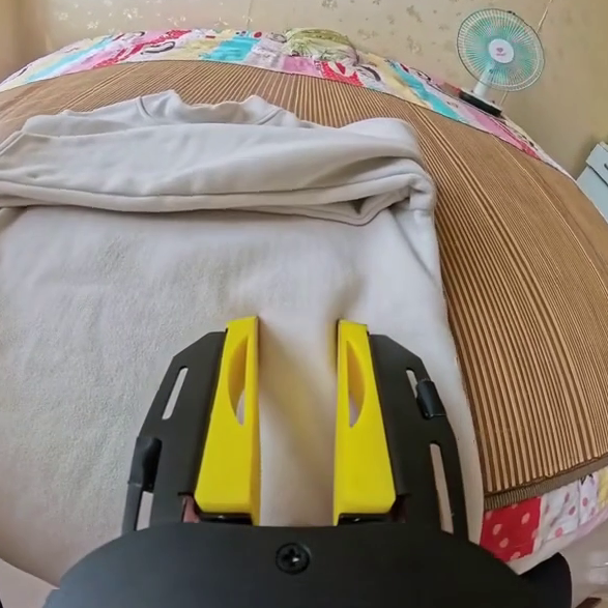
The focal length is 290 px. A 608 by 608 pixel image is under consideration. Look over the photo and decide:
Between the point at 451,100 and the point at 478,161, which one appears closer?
the point at 478,161

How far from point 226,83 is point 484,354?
0.633 m

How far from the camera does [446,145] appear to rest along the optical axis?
52.0 cm

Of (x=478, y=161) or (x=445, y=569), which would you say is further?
(x=478, y=161)

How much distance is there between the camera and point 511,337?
231 millimetres

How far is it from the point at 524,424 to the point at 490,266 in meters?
0.177

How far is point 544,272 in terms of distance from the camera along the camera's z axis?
0.322m

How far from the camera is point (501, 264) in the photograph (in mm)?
298

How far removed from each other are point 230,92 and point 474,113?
0.970m

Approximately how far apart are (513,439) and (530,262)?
10.54 inches

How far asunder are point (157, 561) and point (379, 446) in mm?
60

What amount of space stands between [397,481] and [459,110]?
1188 mm

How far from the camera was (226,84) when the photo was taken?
0.482m

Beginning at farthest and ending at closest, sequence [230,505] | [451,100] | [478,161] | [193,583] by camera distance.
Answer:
[451,100]
[478,161]
[230,505]
[193,583]

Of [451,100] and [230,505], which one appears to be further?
[451,100]

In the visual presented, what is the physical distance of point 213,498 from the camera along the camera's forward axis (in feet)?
0.182

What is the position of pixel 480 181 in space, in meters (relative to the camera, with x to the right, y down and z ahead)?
(0.311, -0.222, 0.442)

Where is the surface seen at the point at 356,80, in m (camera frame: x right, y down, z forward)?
(0.159, -0.664, 0.720)

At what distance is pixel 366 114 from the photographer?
50.6 cm

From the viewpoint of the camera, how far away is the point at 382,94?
2.182 feet

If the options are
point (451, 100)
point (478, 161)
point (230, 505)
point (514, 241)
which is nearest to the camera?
point (230, 505)

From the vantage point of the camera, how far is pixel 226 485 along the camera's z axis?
0.059m

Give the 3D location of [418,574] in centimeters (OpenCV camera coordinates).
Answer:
(2.2, 4.9, 3.6)
